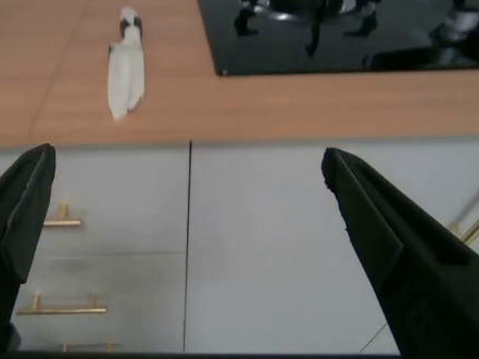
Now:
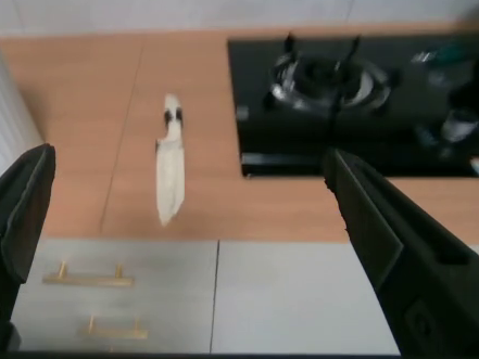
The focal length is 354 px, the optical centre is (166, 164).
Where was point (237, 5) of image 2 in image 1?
out of view
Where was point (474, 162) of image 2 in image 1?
out of view
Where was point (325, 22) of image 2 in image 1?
out of view
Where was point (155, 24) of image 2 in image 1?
out of view
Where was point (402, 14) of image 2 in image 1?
out of view
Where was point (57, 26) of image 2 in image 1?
out of view
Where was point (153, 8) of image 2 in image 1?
out of view
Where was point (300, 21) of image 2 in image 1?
out of view
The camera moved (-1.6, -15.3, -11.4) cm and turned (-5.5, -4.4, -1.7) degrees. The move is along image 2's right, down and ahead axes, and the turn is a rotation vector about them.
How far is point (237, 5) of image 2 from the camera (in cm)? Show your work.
Match in image 1: out of view, so can't triangulate
Depth by eye ≈ 76.4 cm
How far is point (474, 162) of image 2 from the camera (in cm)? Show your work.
Match in image 1: out of view, so can't triangulate
Depth by eye ≈ 48.4 cm
